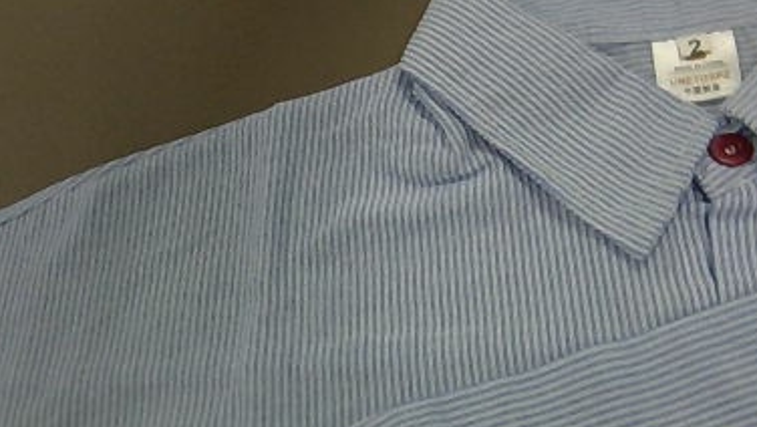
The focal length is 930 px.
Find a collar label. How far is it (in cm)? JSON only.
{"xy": [697, 65], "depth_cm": 30.1}
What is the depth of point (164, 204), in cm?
31.7
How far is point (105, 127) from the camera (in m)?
0.338
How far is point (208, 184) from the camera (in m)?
0.318
